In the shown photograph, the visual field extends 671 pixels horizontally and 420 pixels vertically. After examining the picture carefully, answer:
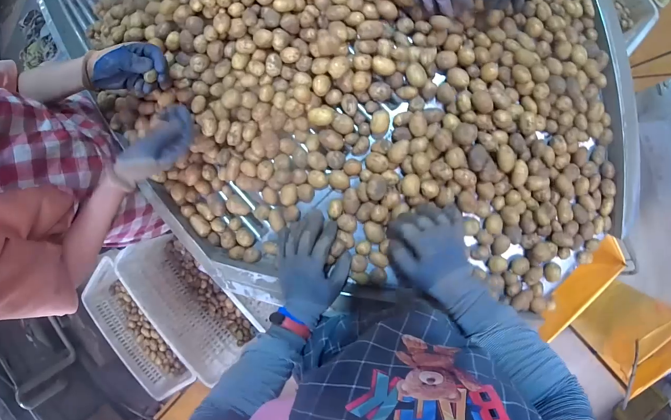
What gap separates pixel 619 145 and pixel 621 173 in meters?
0.052

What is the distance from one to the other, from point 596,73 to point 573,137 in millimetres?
140

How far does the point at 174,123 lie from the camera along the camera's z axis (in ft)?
1.337

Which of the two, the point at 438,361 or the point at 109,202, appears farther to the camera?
the point at 109,202

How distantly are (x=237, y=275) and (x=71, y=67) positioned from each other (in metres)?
0.460

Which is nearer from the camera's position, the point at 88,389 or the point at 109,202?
the point at 109,202

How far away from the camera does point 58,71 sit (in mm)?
339

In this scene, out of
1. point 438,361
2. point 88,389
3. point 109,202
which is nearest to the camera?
point 438,361

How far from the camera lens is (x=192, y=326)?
3.427ft

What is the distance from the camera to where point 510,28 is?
0.416m

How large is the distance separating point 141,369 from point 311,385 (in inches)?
46.52

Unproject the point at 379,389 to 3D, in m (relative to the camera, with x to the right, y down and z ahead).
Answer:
(0.039, 0.159, 0.252)

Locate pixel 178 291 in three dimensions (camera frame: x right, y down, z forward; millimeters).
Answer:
(-600, 318, 1109)

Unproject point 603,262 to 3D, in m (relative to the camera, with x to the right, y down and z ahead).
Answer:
(0.709, 0.146, 0.626)

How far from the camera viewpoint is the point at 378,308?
0.471 meters

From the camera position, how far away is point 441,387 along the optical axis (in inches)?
9.73

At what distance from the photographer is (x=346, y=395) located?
0.811 feet

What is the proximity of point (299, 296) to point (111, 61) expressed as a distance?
46.5 cm

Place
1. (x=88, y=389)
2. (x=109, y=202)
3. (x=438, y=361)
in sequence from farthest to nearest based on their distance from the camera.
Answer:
(x=88, y=389)
(x=109, y=202)
(x=438, y=361)

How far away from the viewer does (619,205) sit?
436 millimetres

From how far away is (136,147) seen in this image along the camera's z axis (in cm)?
38.6

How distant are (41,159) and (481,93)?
0.656 metres
